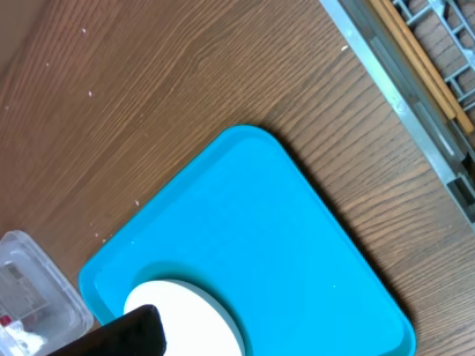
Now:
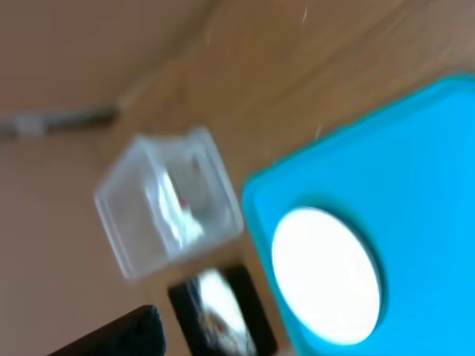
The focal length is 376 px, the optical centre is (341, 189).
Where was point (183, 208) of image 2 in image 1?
[8, 325]
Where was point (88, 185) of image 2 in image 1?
out of view
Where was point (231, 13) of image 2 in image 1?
[13, 105]
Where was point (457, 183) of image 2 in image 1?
[268, 216]
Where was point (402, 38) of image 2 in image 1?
[183, 101]
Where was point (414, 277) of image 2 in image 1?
[265, 313]
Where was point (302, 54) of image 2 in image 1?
[98, 133]
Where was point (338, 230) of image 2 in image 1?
[188, 295]
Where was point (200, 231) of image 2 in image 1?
[41, 341]
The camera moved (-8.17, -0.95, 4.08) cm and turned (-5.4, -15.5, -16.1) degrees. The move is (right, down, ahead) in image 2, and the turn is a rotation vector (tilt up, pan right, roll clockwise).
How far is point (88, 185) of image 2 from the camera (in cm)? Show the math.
Match in image 1: out of view, so can't triangulate
Depth by eye ≈ 93.9 cm
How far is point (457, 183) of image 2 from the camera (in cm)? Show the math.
Match in image 1: (268, 216)
Lens distortion: small
Without the rotation = (268, 216) rotated by (5.4, 15.5, 16.1) degrees = (370, 174)
Shift in x = 370 - 457 = -87 px
Pixels from centre = 370 - 341 = 29 px
Depth = (focal length * move right - pixels from centre * move ahead) / shift = (376 * (-8.17) - 29 * 4.08) / (-87) = (-3071.92 - 118.32) / (-87) = -3190.24 / (-87) = 36.7 cm
